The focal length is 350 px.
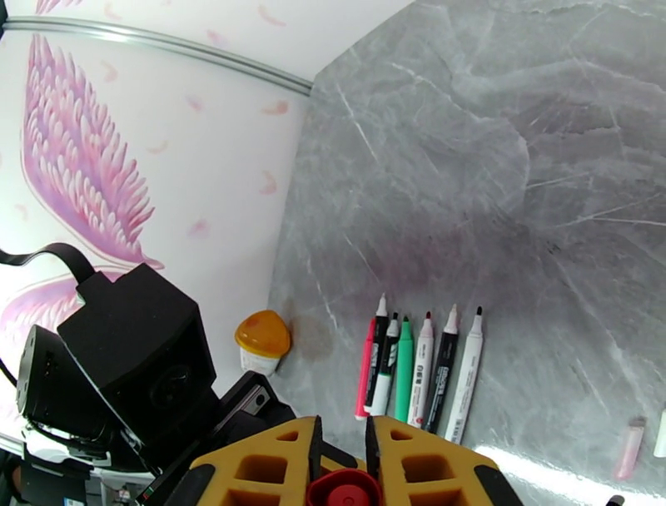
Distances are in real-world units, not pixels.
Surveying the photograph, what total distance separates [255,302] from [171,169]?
35.4 centimetres

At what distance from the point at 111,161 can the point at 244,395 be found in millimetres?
695

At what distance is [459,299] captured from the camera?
316 mm

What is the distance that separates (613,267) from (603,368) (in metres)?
0.071

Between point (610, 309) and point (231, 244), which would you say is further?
point (231, 244)

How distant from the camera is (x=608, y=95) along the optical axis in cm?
19.8

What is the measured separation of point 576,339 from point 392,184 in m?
0.297

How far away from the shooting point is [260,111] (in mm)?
771

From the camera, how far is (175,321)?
88 mm

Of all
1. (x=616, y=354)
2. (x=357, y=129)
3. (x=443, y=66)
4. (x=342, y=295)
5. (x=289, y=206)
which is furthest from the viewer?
(x=289, y=206)

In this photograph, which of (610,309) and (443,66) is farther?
(443,66)

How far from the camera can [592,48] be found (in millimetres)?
207

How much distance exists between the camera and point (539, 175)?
0.260m

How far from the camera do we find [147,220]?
66.5cm

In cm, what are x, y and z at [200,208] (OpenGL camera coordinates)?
(-30.9, 10.1, -71.8)

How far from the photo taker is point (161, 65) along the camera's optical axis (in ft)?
2.092

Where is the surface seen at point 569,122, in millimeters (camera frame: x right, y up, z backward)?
(192, 112, -235)

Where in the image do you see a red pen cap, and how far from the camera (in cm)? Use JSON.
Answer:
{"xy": [343, 488], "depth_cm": 5.8}
